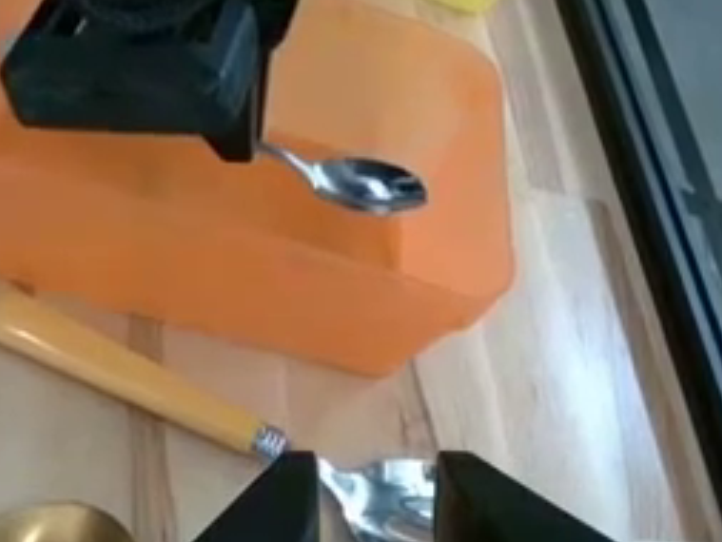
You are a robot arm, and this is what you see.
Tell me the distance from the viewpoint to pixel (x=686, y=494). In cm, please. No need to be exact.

around 38cm

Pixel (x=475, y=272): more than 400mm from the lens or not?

nope

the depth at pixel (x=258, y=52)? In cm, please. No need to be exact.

around 25cm

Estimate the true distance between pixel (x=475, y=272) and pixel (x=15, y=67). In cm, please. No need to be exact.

around 17cm

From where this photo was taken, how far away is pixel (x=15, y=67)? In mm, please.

around 212mm

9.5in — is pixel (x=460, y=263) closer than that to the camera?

nope

